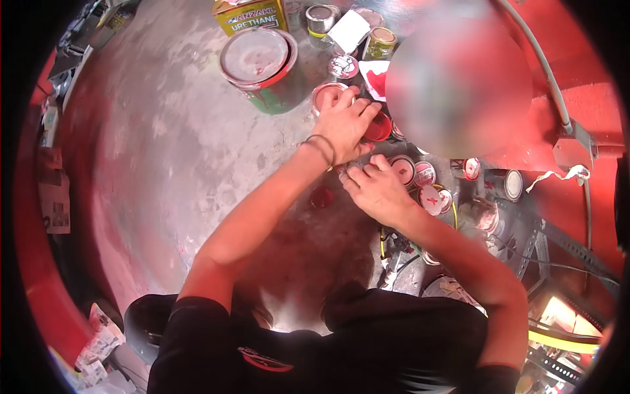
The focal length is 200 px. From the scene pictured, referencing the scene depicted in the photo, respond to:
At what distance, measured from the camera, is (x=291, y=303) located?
0.609 meters

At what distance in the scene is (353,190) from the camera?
13.94 inches

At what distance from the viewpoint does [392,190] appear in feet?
1.055

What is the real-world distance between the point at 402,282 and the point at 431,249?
38.4cm

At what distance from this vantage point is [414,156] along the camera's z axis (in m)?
0.540

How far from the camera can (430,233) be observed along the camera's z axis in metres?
0.287

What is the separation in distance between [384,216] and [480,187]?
506 mm

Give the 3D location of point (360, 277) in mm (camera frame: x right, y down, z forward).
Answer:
(105, 224, 588)

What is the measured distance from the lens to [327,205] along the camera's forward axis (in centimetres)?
55.6

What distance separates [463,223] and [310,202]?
520 millimetres

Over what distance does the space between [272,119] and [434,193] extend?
1.561ft

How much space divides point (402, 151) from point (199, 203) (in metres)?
0.638

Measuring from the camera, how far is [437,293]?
525mm

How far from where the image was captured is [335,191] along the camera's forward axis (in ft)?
1.800

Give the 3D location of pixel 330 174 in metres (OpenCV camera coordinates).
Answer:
(0.011, -0.080, 0.540)

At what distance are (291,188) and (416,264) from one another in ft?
1.669

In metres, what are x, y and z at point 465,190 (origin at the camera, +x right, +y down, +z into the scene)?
(0.469, -0.049, 0.563)

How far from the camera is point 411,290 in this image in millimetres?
614
